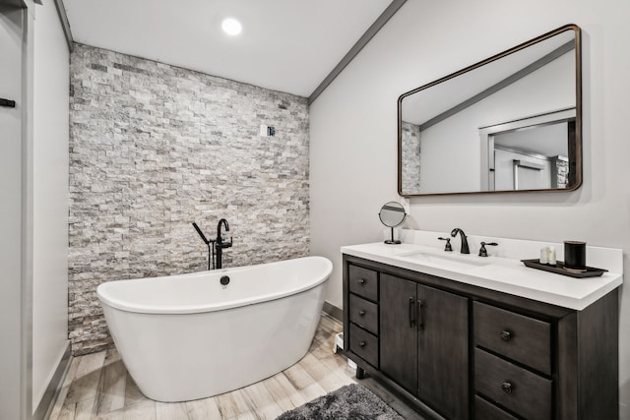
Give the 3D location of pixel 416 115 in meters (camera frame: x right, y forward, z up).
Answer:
(0.77, 2.04, 0.71)

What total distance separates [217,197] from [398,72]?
2.02m

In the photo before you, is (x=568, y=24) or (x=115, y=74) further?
(x=115, y=74)

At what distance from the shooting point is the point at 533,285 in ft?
3.28

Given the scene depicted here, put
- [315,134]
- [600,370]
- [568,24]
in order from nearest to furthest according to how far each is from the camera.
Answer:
[600,370] < [568,24] < [315,134]

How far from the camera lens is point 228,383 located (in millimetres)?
1773

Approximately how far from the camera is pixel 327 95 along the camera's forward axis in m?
3.03

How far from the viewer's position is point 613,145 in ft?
3.85

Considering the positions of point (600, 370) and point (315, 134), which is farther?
point (315, 134)

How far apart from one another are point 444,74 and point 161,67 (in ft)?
8.02

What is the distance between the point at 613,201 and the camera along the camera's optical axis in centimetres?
117

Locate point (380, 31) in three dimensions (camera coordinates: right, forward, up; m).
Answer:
(0.57, 2.35, 1.55)

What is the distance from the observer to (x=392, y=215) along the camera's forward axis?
2.11 m

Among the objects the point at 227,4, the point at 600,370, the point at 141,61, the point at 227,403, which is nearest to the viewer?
the point at 600,370

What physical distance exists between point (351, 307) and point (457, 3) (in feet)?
7.04

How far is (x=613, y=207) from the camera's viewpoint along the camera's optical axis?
117 cm

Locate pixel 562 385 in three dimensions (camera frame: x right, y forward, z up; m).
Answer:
(0.83, 0.91, -0.59)

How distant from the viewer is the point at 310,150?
335cm

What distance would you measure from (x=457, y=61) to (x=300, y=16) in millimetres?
1267

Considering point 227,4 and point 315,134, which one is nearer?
point 227,4

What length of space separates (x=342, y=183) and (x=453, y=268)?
1652 millimetres

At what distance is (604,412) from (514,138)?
129 cm

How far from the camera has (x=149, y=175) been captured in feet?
8.02
